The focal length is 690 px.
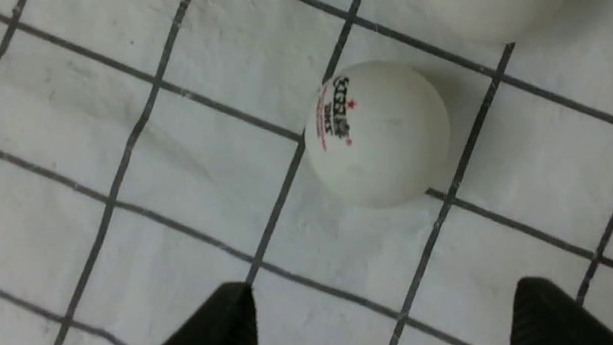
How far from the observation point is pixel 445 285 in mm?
208

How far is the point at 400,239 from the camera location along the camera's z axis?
20.9 centimetres

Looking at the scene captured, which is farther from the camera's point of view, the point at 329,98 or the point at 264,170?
the point at 264,170

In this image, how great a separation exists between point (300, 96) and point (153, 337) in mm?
87

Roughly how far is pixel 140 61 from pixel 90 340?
0.087 m

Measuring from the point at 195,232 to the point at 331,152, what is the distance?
6.0 cm

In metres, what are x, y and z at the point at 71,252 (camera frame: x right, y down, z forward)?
(-0.072, 0.025, 0.218)

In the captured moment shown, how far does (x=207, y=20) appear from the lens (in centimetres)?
21.1

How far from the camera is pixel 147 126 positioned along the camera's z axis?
214 millimetres

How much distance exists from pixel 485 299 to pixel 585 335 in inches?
4.67

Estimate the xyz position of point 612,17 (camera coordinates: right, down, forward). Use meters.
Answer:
(0.092, -0.046, 0.199)

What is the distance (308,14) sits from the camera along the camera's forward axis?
20.8 cm

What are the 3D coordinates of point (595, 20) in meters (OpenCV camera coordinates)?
(0.087, -0.046, 0.200)

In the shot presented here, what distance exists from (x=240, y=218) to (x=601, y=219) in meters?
0.110

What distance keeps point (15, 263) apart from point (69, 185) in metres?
0.029

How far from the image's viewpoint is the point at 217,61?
21.1 cm

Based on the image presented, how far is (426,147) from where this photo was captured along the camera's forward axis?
174 mm

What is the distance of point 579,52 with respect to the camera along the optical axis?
20.1 centimetres

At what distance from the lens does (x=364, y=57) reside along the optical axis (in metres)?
0.207

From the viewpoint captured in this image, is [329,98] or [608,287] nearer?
[329,98]
